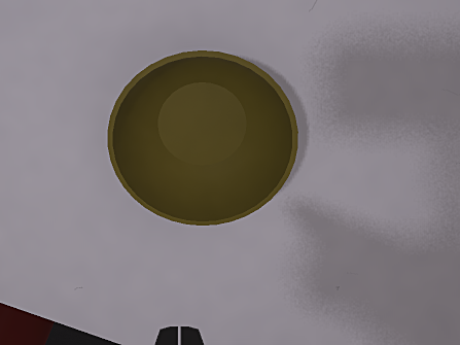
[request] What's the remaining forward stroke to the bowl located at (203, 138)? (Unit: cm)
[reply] 16.8
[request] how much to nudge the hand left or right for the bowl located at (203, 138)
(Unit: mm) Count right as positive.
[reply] 15
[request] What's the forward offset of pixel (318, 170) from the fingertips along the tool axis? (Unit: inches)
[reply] 6.6
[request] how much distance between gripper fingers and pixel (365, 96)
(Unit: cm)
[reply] 20.0
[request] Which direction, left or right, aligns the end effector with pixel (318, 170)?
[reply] right
